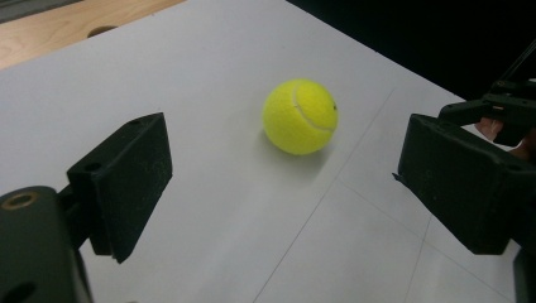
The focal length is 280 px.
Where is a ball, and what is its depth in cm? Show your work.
Location: (300, 116)
Edges: (288, 80), (312, 152)
Apparent size = √((312 - 288)² + (152 - 80)²) = 76 px
Actual size ≈ 6.4 cm
Distance = focal length × actual size / apparent size = 280 × 6.4 / 76 = 23.6 cm
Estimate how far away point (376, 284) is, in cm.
20.9
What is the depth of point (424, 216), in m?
0.256
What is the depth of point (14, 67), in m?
0.255
